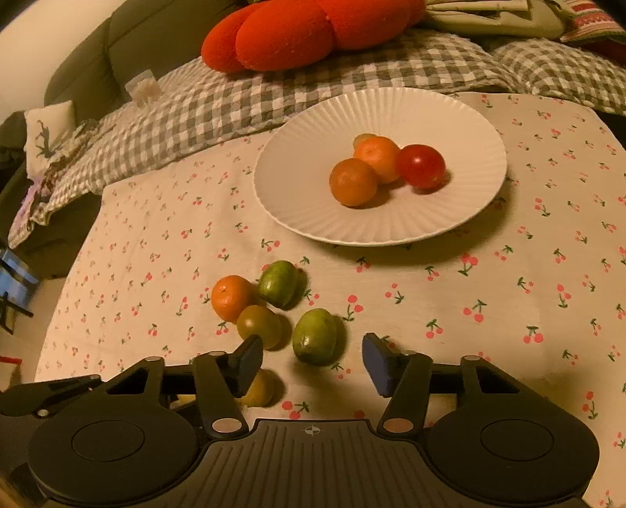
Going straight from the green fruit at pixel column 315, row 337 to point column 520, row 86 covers 15.5 inches.
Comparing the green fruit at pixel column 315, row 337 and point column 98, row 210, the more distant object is point column 98, row 210.
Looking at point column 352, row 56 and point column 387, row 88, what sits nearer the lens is point column 387, row 88.
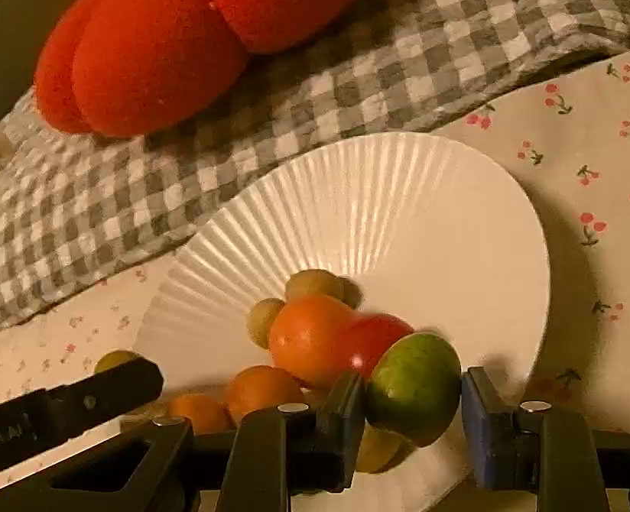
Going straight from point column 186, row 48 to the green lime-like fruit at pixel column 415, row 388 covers 10.7 inches.
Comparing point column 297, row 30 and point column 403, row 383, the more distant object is point column 297, row 30.
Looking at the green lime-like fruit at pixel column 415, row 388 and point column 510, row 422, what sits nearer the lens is point column 510, row 422.
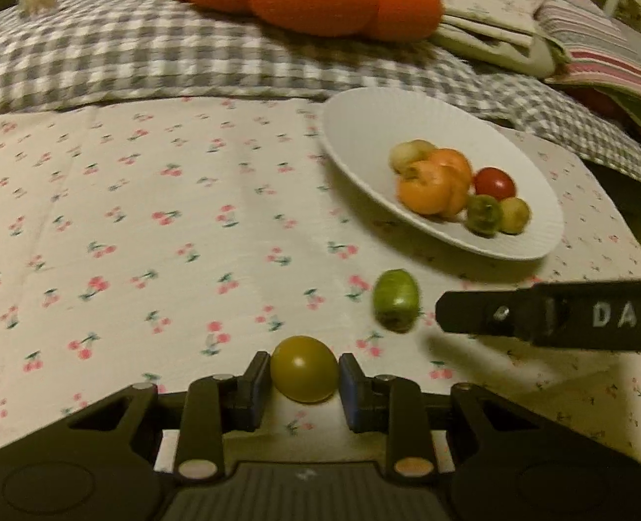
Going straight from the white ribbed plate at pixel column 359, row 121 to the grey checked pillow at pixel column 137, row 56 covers 8.7 inches.
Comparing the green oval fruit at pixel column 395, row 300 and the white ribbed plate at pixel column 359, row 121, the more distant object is the white ribbed plate.
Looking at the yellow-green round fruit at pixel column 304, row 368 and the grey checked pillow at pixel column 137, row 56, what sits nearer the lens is the yellow-green round fruit.
